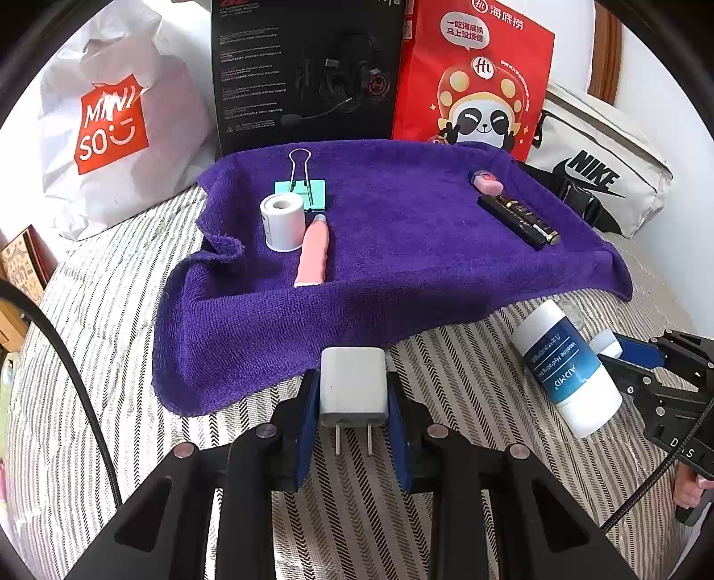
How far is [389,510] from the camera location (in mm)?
90

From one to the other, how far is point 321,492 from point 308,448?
3.4 cm

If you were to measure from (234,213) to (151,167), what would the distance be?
0.444 feet

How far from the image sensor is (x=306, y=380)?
106 millimetres

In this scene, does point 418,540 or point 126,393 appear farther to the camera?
point 126,393

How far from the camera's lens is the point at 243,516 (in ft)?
0.147

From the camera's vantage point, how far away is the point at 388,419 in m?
0.099

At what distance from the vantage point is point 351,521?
8.7 cm

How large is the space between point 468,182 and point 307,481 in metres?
0.320

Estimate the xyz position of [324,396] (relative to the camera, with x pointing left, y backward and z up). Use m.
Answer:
(0.011, -0.100, -0.033)

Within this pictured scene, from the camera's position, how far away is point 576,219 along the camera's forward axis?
20.0 cm

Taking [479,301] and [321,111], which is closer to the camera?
[479,301]

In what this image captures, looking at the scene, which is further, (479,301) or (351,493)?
(479,301)

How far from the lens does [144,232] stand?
20.3 cm

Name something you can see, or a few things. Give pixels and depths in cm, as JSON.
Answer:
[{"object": "purple towel", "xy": [402, 250], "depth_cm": 18.3}, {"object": "pink thermometer", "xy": [313, 254], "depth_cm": 15.7}]

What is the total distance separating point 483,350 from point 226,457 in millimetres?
136

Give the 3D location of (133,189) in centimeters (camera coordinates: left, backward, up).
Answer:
(22.2, -19.1, 12.2)

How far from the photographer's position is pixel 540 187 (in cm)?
23.6
